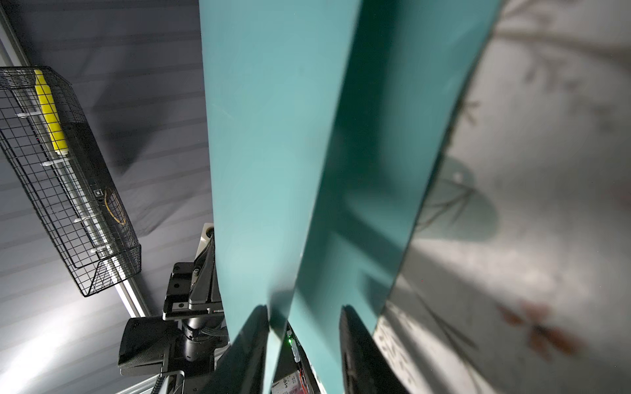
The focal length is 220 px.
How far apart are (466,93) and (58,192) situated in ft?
2.347

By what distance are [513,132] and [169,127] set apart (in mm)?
631

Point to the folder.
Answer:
(267,153)

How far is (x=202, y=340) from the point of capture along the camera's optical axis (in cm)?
31.5

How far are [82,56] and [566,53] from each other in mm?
691

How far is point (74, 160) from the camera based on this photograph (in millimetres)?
367

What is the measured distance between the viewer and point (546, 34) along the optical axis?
28 millimetres

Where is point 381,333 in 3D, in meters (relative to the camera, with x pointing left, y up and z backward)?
(-0.032, -0.055, -0.092)

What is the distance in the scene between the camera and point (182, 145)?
1.820 feet

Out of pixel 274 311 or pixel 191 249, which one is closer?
pixel 274 311

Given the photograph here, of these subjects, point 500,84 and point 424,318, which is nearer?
point 500,84

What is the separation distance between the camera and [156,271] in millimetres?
612

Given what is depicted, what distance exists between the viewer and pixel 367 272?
0.084 metres

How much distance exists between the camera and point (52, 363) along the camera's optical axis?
569mm

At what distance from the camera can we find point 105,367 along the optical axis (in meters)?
0.619

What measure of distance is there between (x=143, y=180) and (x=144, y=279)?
0.261 metres

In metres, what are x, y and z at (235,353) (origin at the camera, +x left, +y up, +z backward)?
(0.021, -0.046, -0.067)

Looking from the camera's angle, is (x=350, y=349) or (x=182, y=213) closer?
(x=350, y=349)
